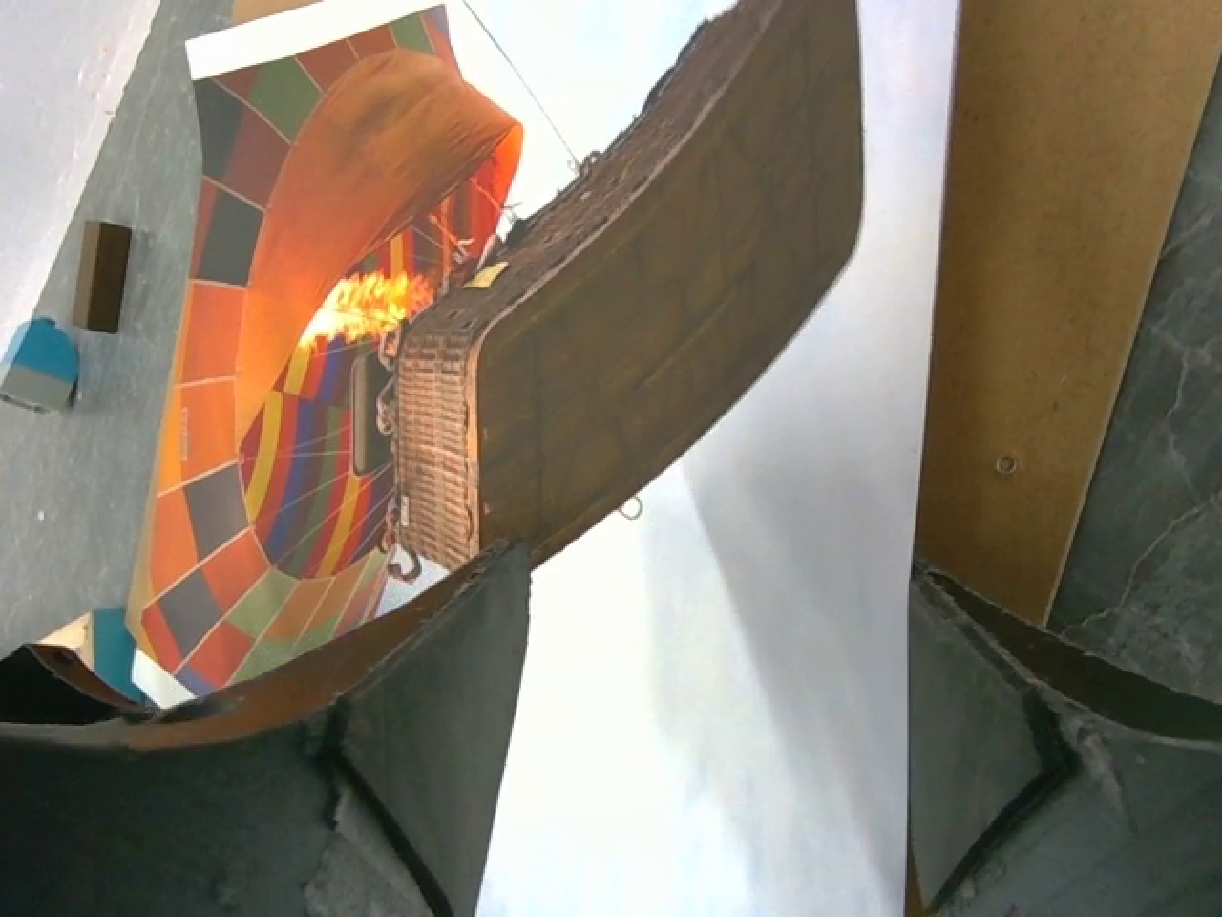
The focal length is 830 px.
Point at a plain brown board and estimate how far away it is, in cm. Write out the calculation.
Pixel: (1083, 75)
Opposite edges: (942, 252), (1141, 313)
Span in the image = √((1141 − 942)² + (313 − 252)²) = 208 px
Physical span ≈ 3.6 cm
Depth = focal length × physical span / span in the image = 830 × 3.6 / 208 = 14.4 cm
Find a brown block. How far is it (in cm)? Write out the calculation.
Pixel: (105, 243)
Opposite edges: (95, 329), (108, 225)
Span in the image = √((108 − 95)² + (329 − 225)²) = 105 px
Physical span ≈ 5.7 cm
Depth = focal length × physical span / span in the image = 830 × 5.7 / 105 = 45.1 cm
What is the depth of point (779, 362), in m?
0.174
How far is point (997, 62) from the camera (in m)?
0.149
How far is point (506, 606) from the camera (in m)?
0.128
